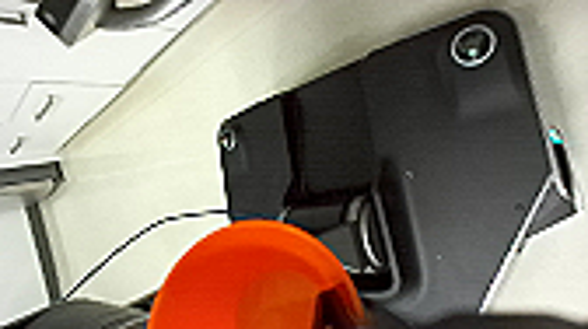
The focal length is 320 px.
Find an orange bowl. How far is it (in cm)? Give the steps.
Location: (253, 281)
Endpoints: (169, 274), (348, 274)
Apparent size = 348 - 169 = 179 px
Real size ≈ 8.6 cm
Depth = focal length × real size / apparent size = 320 × 8.6 / 179 = 15.4 cm
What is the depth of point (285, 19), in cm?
95.5
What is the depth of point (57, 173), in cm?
234.7
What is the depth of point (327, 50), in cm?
88.6
